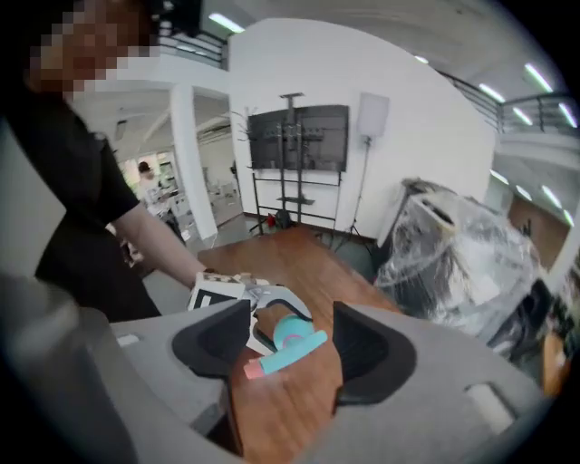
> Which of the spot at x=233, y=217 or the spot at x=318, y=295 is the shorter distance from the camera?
The spot at x=318, y=295.
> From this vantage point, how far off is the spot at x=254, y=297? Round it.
Approximately 19 cm.
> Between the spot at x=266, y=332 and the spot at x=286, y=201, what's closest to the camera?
The spot at x=266, y=332.
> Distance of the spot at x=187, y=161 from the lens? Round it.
Approximately 135 cm.
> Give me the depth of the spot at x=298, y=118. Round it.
Approximately 111 cm.
